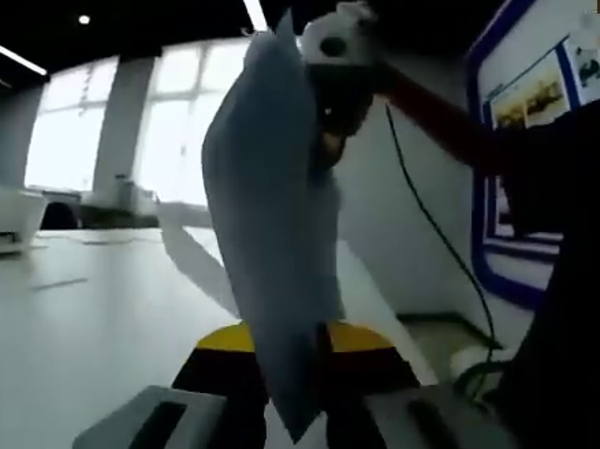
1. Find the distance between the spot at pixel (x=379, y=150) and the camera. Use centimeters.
236.5 cm
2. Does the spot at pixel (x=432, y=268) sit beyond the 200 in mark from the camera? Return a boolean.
false
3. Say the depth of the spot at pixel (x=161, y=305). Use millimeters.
417 mm
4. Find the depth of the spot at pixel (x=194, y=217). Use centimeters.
258.9 cm
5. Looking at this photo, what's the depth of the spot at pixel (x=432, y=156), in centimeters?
227.9 cm
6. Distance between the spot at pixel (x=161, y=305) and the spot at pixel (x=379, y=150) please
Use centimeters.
227.9 cm
